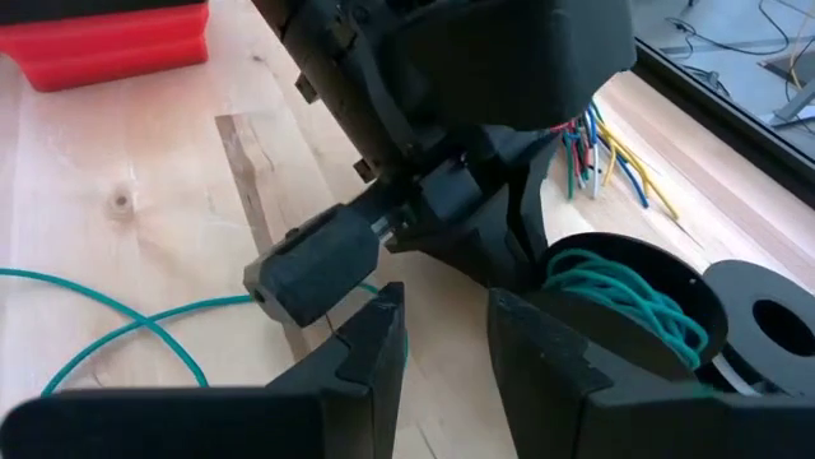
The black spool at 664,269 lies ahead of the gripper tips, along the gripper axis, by 0.039 m.
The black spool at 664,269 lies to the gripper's right.
